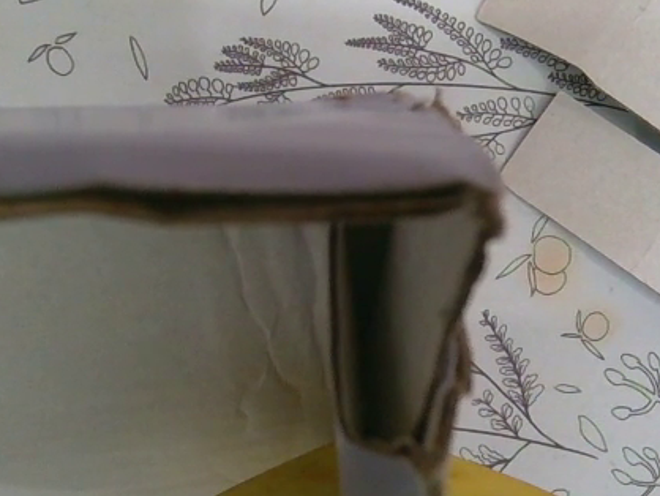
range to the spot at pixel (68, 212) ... 4.6 in
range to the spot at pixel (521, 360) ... 5.4 in
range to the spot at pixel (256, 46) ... 4.9 in
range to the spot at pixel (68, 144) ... 4.6 in
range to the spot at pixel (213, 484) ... 5.1 in
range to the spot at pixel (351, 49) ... 5.0 in
